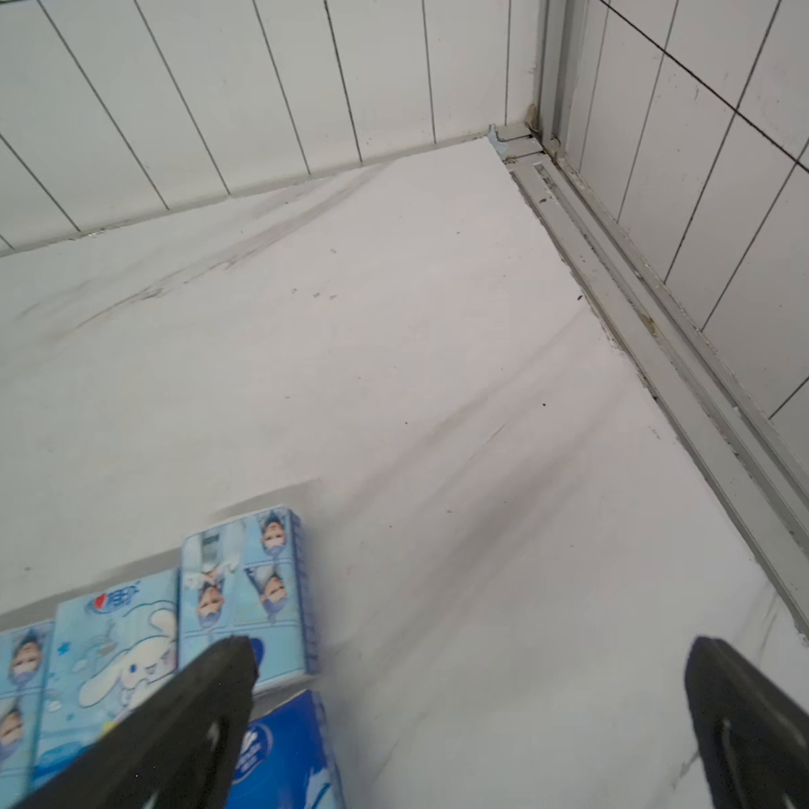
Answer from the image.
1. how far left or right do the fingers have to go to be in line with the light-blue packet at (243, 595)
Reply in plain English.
10.3 centimeters to the left, approximately.
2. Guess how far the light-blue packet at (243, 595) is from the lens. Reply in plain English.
About 20.4 centimeters from the camera.
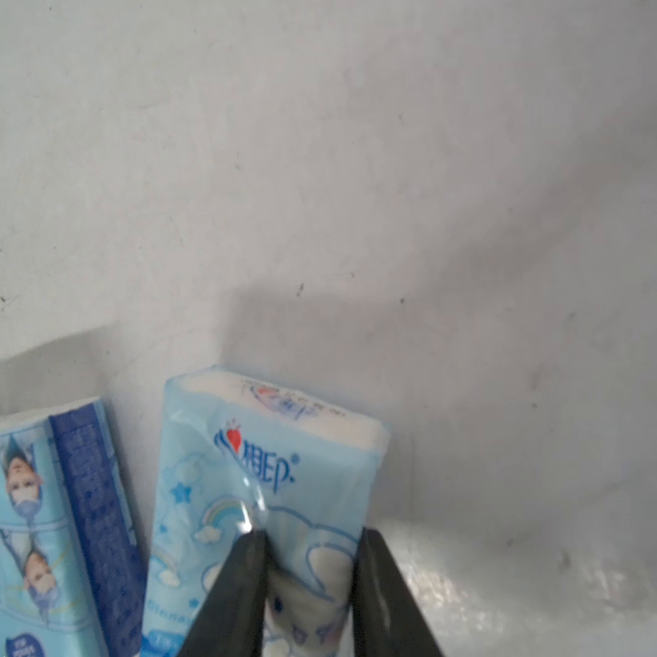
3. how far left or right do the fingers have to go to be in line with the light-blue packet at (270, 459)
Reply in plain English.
0.8 centimeters to the left, approximately.
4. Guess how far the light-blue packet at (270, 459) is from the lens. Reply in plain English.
About 8.3 centimeters from the camera.
